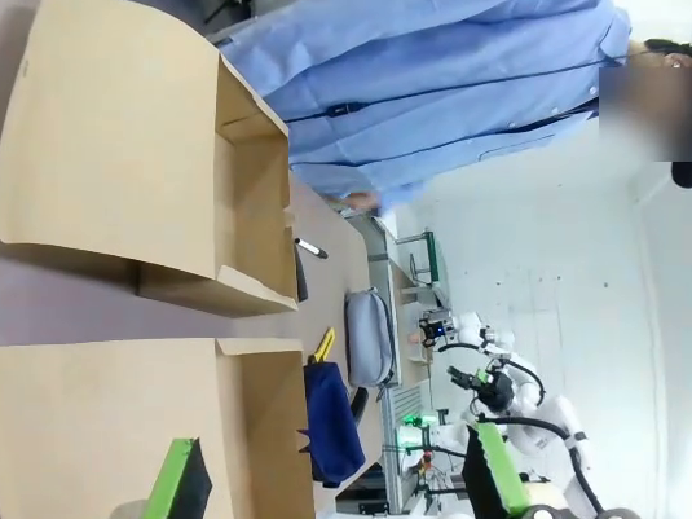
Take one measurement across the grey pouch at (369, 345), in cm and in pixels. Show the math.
True span: about 20.8 cm
Edges: (367, 290), (372, 386)
Apparent span = sqrt((372 - 367)^2 + (386 - 290)^2) = 96 px
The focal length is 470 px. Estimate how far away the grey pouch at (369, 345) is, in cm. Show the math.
Depth = focal length * true span / apparent span = 470 * 20.8 / 96 = 101.8 cm
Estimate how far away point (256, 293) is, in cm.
43.7
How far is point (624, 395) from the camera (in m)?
2.909
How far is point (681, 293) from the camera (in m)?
2.550
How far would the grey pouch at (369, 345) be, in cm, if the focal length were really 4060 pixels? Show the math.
Depth = focal length * true span / apparent span = 4060 * 20.8 / 96 = 879.7 cm
